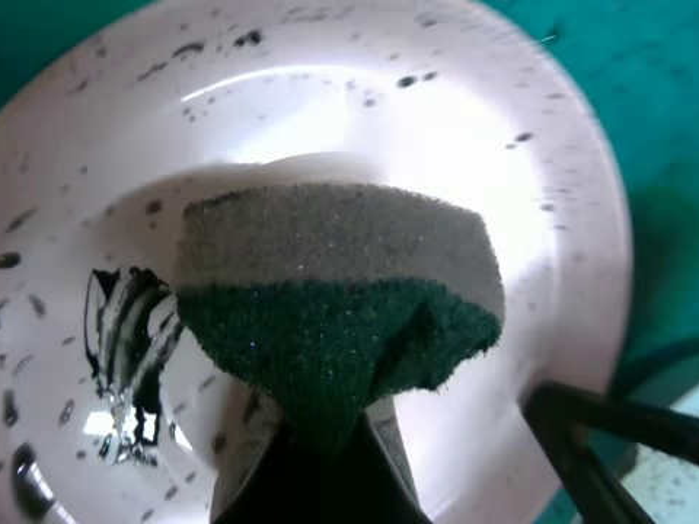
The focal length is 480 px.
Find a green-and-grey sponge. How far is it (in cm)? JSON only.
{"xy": [341, 296], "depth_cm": 6.1}
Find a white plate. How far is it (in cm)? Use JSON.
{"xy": [277, 104], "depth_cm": 11.0}
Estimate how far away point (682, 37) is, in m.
0.154
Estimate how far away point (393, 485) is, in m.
0.063
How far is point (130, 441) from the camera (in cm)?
11.6
